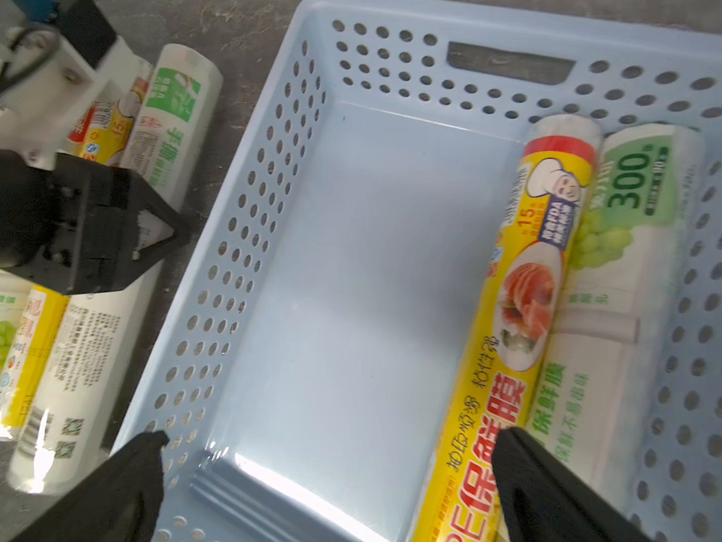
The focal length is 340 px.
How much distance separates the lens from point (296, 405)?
24.2cm

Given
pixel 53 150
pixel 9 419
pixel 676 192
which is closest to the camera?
pixel 53 150

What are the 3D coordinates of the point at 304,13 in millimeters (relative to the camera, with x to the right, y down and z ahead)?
(-36, -151, 208)

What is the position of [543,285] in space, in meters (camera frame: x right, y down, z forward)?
(0.101, 0.007, 0.204)

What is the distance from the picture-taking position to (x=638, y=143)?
0.680 ft

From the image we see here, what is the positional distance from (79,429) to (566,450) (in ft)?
1.011

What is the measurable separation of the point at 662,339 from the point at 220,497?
0.281 m

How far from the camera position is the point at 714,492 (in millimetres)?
151

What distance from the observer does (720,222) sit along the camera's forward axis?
7.42 inches

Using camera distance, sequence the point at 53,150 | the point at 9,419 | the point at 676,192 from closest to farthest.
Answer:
the point at 53,150 < the point at 676,192 < the point at 9,419

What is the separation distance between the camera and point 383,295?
0.250 metres

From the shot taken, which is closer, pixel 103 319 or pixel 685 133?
pixel 685 133

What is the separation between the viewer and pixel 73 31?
16.6cm

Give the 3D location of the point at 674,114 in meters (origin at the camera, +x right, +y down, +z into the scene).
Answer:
(0.169, -0.080, 0.204)

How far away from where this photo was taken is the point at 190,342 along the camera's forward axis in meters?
0.192

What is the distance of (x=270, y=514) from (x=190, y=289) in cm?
15.7

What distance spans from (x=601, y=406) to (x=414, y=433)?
0.339 feet

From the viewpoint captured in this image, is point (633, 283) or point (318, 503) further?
point (318, 503)

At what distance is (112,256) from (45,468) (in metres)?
0.163

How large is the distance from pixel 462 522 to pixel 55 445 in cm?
26.9

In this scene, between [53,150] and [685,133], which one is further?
[685,133]

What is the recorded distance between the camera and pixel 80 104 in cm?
17.3

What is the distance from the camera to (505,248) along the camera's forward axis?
0.215 metres
